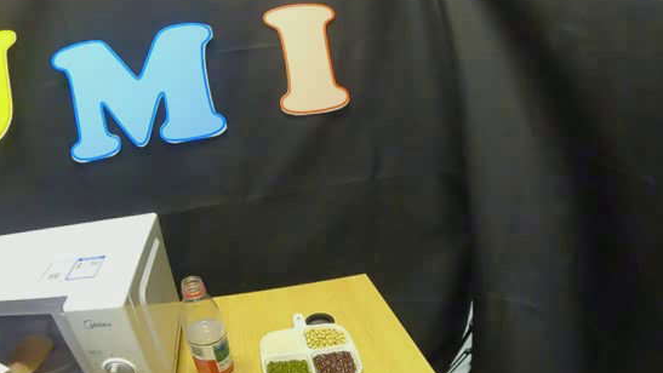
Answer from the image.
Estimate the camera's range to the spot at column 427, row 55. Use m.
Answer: 0.899 meters.
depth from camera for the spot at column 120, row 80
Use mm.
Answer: 717 millimeters.
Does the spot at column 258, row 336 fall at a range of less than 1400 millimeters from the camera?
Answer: Yep.
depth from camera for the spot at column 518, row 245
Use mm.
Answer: 757 millimeters.
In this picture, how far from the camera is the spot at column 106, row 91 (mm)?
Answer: 710 millimeters.
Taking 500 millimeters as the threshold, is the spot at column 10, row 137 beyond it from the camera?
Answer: Yep.
